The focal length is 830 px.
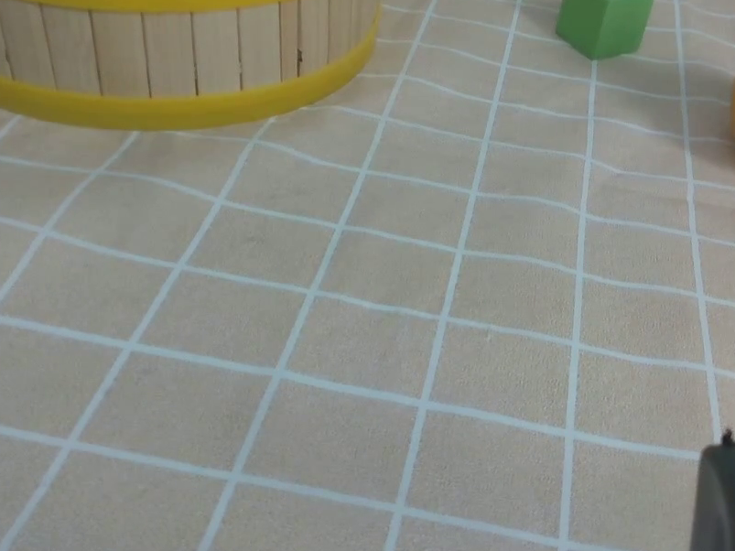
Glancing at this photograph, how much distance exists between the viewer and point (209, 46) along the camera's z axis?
1.155 ft

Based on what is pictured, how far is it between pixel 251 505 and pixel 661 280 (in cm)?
18.2

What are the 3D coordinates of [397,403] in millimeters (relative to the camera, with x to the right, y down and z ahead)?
(10, 41, 267)

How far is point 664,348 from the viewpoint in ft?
0.961

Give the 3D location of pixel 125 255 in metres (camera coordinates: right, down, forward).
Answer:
(-0.086, -0.007, 0.311)

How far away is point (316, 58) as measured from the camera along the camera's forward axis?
1.266 feet

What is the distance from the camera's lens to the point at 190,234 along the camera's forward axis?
32.2 cm

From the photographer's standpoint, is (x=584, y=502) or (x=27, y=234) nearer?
(x=584, y=502)

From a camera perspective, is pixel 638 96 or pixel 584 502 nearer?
pixel 584 502

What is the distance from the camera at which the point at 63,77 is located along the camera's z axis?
1.168ft

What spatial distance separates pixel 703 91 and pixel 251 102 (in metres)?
0.243

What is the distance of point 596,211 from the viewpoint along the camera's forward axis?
352mm

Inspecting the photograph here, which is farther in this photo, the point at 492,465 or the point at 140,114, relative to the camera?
the point at 140,114

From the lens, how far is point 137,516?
23.4 centimetres

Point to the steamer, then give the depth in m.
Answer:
[129,48], 0.345 m

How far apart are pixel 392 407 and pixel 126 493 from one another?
81mm

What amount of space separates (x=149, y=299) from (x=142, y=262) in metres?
0.020

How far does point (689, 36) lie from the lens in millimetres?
490
